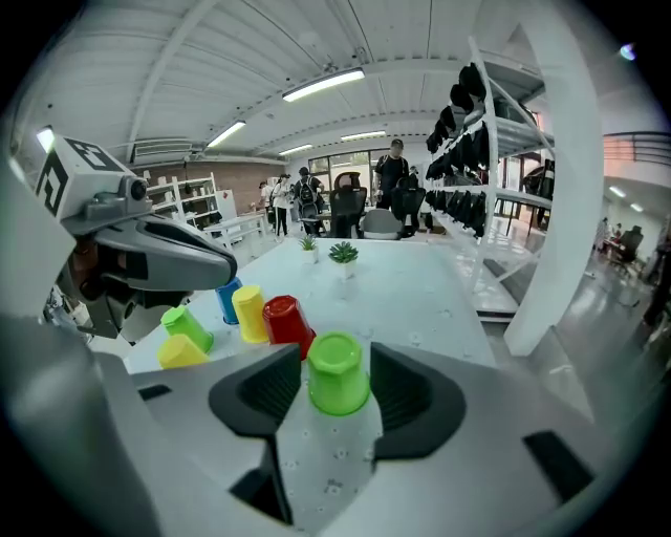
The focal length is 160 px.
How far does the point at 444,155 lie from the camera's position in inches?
49.32

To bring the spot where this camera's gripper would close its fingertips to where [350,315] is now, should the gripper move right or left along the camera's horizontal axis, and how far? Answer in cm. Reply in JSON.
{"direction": "right", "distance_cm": 3.5}

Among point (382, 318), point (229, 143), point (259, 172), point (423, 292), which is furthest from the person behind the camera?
point (259, 172)

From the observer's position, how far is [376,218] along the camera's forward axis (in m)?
1.654

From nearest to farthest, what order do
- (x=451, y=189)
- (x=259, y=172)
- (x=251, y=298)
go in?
(x=251, y=298), (x=451, y=189), (x=259, y=172)

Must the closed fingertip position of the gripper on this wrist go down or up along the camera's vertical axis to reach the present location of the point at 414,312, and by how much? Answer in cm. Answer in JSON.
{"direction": "down", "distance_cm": 3.1}

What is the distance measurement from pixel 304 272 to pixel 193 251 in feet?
1.175

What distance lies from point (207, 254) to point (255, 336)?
17.9 cm

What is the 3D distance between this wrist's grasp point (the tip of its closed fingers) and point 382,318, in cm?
18.2

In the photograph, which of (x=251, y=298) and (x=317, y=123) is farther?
(x=317, y=123)

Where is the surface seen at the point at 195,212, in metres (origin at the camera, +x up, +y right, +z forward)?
(1.312, -3.427, 3.020)

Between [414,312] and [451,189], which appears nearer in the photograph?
[414,312]

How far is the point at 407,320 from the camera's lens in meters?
0.248

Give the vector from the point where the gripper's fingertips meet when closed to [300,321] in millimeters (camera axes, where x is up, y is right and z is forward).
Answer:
(-18, -37, 86)

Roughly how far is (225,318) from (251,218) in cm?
239.4

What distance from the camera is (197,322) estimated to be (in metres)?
0.206

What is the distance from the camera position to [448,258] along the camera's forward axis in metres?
0.446

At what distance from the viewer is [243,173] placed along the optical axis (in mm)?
4126

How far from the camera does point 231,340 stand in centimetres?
23.1

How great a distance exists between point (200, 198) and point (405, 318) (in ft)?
15.444

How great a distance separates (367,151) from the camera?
15.194 ft

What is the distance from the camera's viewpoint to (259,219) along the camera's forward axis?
2.394 meters

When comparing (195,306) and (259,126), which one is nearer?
(195,306)

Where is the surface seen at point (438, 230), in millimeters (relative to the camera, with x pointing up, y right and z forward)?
(810, 2353, 3178)

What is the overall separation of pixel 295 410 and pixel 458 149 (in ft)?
4.960

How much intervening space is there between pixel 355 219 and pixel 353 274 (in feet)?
4.154

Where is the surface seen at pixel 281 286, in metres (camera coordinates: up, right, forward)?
(-0.053, -0.135, 0.384)
